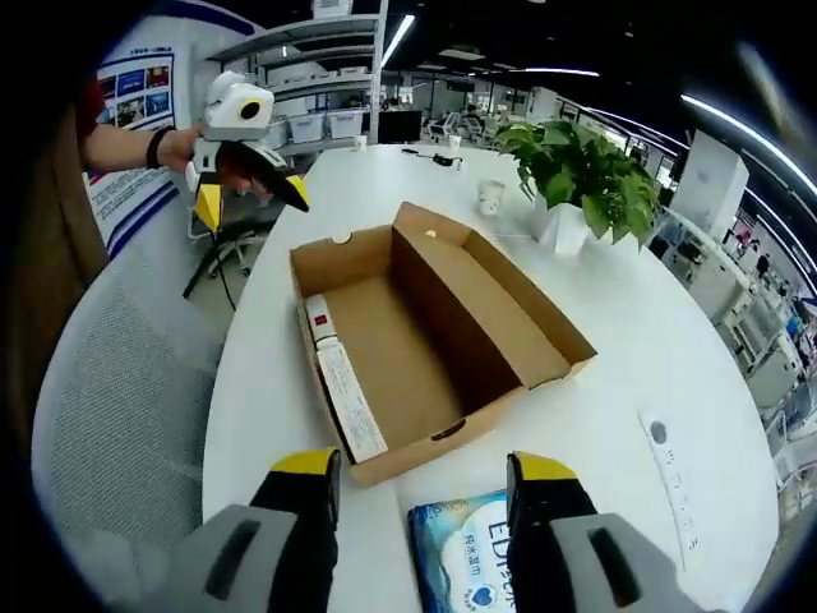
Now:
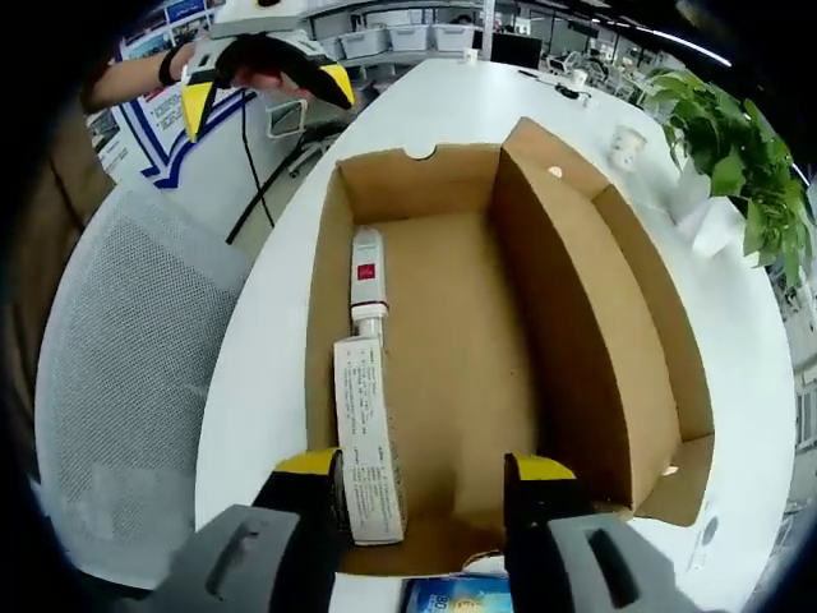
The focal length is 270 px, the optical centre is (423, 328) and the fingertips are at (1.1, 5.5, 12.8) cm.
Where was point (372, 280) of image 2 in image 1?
[326, 324]
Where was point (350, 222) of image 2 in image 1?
[300, 295]
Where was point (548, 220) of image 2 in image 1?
[430, 269]
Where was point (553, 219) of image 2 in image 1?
[433, 267]
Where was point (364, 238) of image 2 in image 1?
[313, 302]
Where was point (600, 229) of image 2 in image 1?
[471, 264]
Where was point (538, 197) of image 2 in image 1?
[421, 255]
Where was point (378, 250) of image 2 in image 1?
[325, 308]
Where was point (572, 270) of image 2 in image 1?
[454, 297]
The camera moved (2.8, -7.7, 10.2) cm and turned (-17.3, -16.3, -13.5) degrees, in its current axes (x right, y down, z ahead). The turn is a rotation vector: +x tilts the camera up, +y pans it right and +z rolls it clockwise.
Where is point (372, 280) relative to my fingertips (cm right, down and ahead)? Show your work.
Match in image 1: (326, 324)
Lens distortion: small
With the camera's turn undone = (326, 324) rotated by (17.3, 16.3, 13.5) degrees = (417, 228)
Shift in y = 228 − 280 = -52 px
Pixels from centre = 228 − 328 = -100 px
Depth = (focal length × move down − pixels from centre × move ahead) ÷ shift = (270 × (-7.7) − (-100) × 10.2) ÷ (-52) = (-2079 − (-1020)) ÷ (-52) = -1059 ÷ (-52) = 20.4 cm
Right of the camera ≈ -4.0 cm
Down from the camera ≈ -3.7 cm
From the fingertips = (right, down, depth) − fingertips = (-4.0, -3.7, 20.4) − (1.1, 5.5, 12.8) = (-5.1, -9.2, 7.6) cm
Between the fingers? no
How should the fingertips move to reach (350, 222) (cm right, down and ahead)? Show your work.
Match in image 1: (300, 295)
Lens distortion: too large to triangulate
Depth by eye ≈ 23.4 cm
Right of the camera ≈ -6.9 cm
Down from the camera ≈ -10.0 cm
From the fingertips = (right, down, depth) − fingertips = (-6.9, -10.0, 23.4) − (1.1, 5.5, 12.8) = (-8.0, -15.5, 10.6) cm
Between the fingers? no
